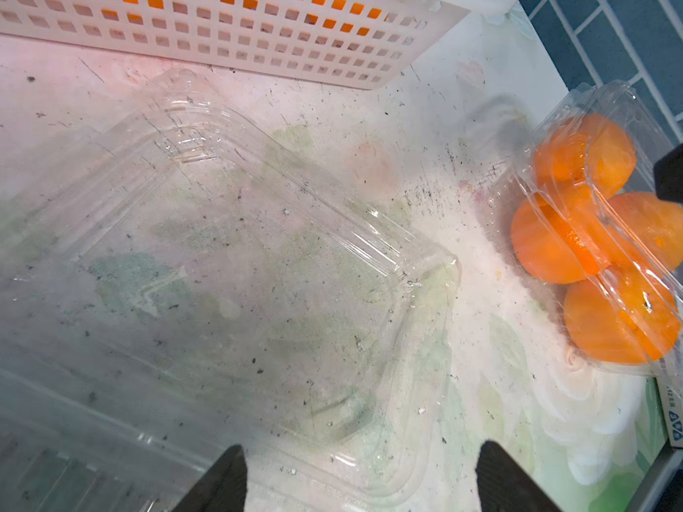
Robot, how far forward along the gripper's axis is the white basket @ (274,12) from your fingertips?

15.4 centimetres forward.

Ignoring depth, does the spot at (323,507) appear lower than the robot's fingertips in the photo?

Yes.

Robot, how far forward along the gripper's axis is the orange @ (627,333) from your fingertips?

12.5 centimetres forward.

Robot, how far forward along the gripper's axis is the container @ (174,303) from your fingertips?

7.8 centimetres forward.

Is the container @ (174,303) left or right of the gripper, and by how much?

9.7 centimetres left, more or less.

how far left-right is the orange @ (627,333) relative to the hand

19.0 centimetres right.

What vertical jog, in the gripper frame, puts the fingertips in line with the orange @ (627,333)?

Move the gripper 6.1 centimetres down.

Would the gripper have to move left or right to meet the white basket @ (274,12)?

Left, that's it.

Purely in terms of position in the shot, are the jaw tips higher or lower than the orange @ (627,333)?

The jaw tips are lower in the shot.

